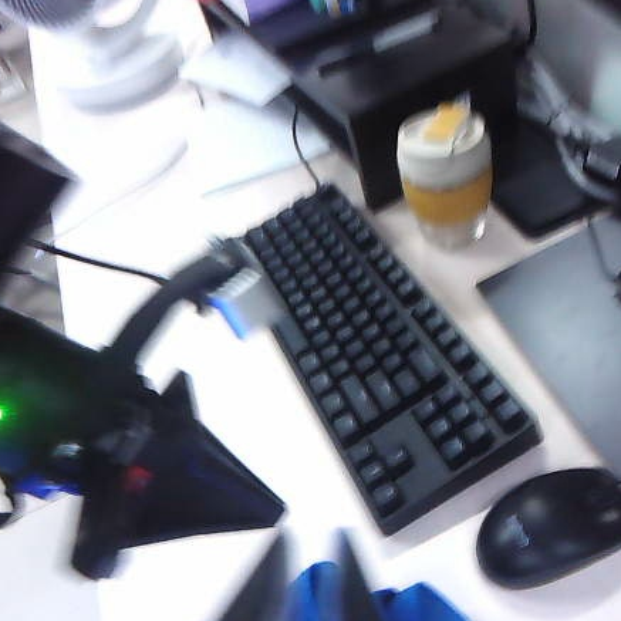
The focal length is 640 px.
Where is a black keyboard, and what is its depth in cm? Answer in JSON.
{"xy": [418, 418], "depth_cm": 48.5}
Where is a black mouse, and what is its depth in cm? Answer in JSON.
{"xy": [560, 522], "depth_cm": 41.5}
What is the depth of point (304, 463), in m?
0.52
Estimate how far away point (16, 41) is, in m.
3.03
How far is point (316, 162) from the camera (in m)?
0.80
